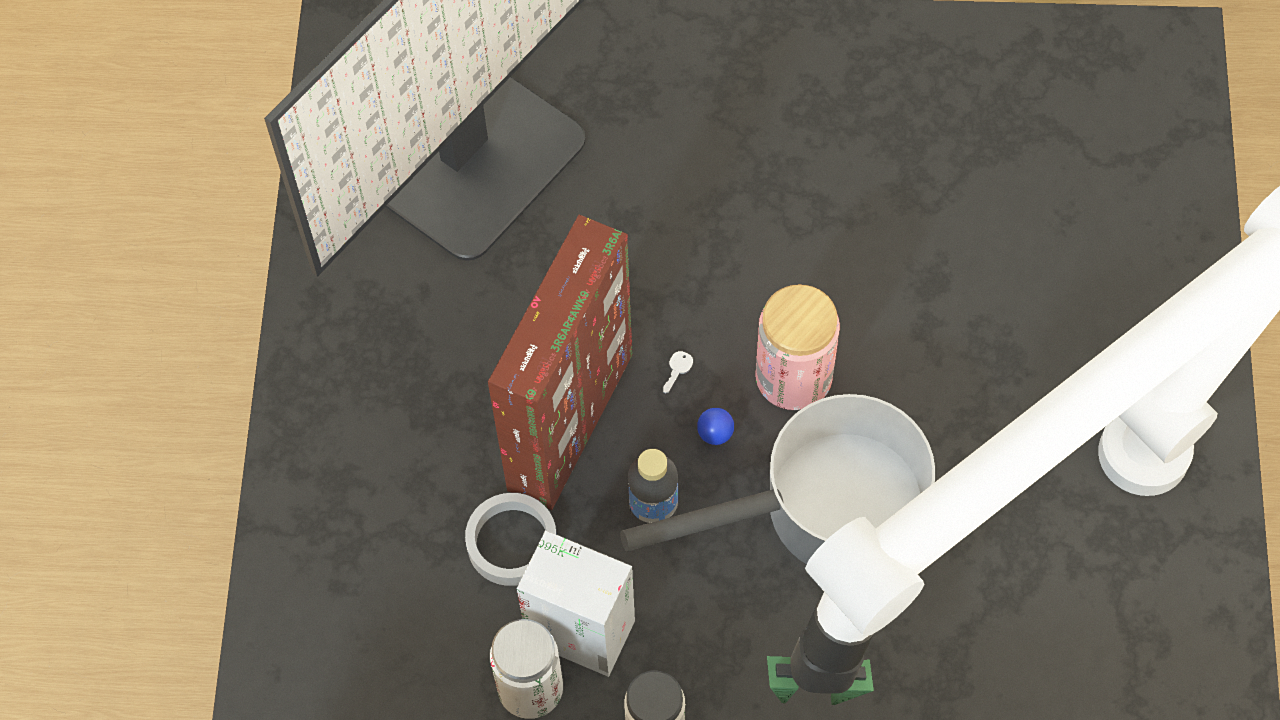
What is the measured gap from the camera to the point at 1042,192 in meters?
2.606

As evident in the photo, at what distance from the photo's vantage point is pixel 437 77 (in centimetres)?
240.8

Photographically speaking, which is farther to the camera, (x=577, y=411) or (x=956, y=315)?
(x=956, y=315)

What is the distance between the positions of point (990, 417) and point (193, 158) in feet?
4.872

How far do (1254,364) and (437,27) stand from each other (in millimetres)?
1484

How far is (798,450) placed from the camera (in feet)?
8.097

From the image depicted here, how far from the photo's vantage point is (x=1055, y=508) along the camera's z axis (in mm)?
2439

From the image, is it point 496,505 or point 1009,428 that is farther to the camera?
point 496,505

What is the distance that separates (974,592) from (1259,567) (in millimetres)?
302

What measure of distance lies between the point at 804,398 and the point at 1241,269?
0.524 m

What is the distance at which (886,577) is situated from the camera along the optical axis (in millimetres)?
2037

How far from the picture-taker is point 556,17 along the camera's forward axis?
2567mm

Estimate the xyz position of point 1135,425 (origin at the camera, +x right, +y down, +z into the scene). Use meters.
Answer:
(0.508, 0.067, 2.346)

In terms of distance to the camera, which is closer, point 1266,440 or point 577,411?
point 577,411

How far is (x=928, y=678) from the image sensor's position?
7.741 feet

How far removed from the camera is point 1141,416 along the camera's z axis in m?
2.334

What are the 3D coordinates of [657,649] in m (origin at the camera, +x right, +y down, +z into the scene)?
(0.018, 0.301, 2.378)
